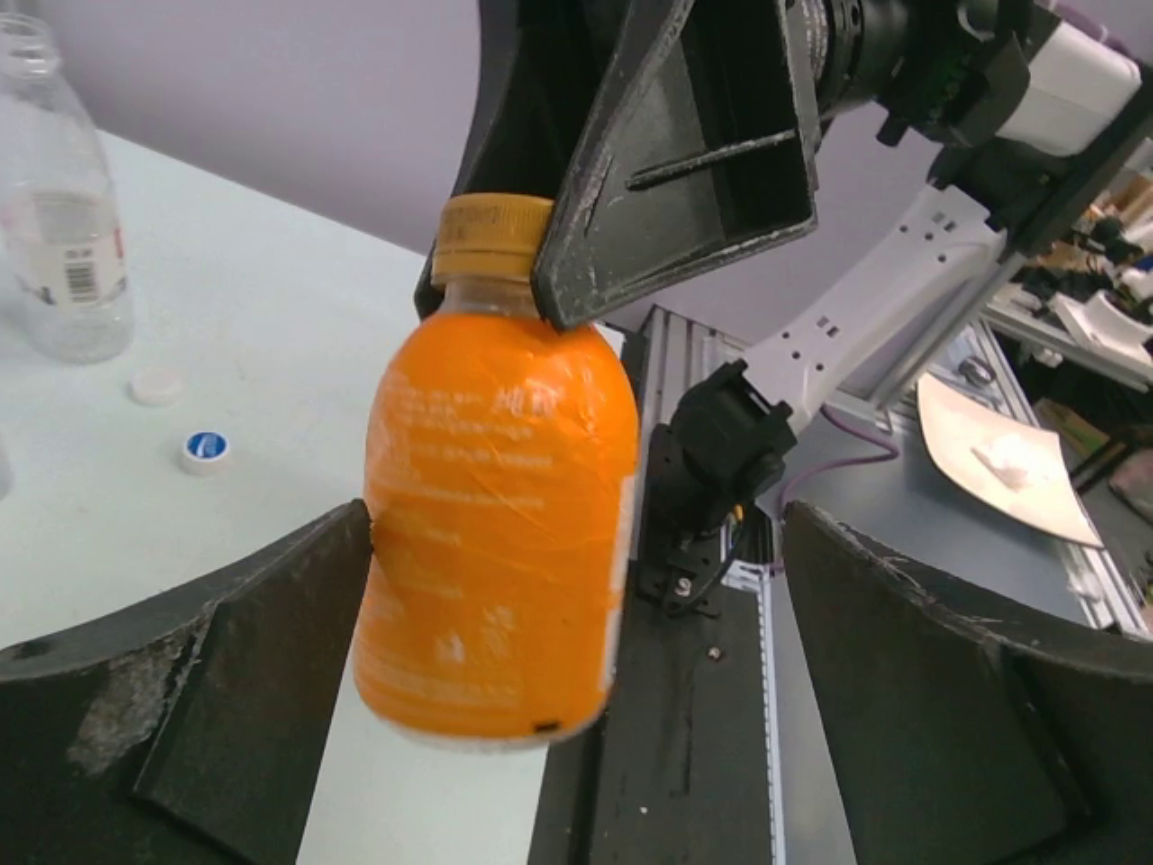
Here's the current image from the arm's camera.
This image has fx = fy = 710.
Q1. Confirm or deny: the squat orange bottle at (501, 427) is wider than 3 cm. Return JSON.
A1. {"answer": true}

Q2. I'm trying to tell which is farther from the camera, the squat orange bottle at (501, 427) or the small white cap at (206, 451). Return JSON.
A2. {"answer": "small white cap"}

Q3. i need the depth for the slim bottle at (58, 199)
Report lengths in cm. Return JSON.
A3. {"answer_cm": 42.7}

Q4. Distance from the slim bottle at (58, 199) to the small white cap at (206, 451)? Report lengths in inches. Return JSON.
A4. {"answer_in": 6.9}

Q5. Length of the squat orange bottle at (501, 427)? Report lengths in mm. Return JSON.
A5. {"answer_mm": 114}

